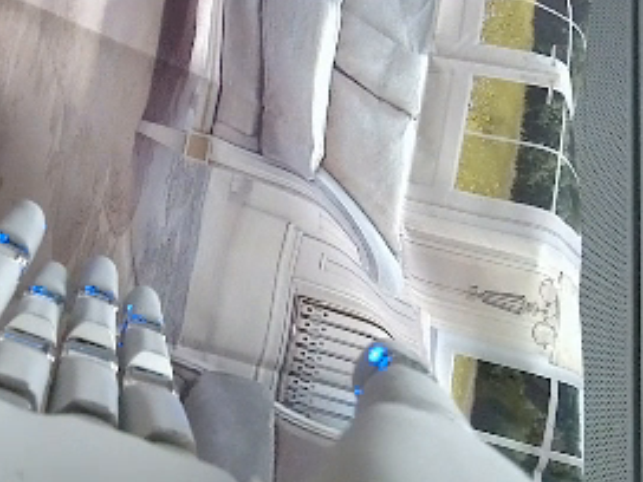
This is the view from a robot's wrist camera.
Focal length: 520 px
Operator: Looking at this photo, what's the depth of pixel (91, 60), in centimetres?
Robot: 45.3 cm
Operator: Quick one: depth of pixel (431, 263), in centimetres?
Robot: 74.7 cm
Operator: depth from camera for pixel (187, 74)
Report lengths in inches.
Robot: 19.9 in
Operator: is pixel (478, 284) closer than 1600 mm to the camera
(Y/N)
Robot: Y
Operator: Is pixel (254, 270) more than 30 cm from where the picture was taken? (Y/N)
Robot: Y
